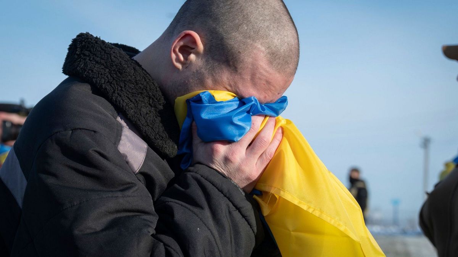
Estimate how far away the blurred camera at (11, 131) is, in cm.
520.3
